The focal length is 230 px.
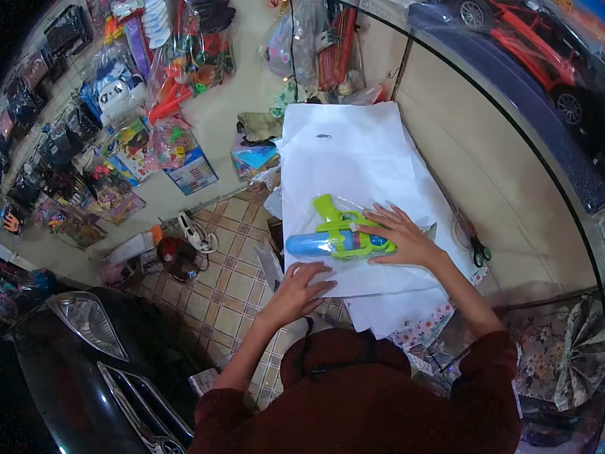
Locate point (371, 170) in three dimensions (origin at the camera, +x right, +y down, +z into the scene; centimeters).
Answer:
(16.9, -14.0, 54.3)

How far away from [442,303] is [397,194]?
0.277 metres

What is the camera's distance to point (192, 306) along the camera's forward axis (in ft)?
4.684

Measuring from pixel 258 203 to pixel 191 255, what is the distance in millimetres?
607

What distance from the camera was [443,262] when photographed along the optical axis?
0.376 meters

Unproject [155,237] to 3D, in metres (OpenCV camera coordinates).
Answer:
(-1.112, 0.077, 1.492)

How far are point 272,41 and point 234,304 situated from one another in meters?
1.429

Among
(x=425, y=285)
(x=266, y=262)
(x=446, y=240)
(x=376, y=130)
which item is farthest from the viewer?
(x=266, y=262)

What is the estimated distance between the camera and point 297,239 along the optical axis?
1.618 ft

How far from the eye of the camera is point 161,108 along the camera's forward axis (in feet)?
2.261

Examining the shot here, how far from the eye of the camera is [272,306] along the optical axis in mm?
396

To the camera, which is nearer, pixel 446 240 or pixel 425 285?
pixel 425 285

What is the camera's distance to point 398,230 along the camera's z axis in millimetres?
415

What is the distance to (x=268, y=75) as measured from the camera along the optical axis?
0.927m

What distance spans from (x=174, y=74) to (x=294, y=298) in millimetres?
744

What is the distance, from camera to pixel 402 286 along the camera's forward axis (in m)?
0.417

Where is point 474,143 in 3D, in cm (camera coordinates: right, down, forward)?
(35.0, -17.5, 35.8)

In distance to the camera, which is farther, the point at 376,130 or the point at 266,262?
the point at 266,262

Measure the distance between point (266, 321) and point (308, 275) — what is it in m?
0.114

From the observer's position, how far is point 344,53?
49.6 cm

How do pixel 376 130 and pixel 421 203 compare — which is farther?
pixel 376 130

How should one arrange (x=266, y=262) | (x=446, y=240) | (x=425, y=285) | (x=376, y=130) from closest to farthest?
1. (x=425, y=285)
2. (x=446, y=240)
3. (x=376, y=130)
4. (x=266, y=262)

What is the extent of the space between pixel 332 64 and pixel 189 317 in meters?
1.646
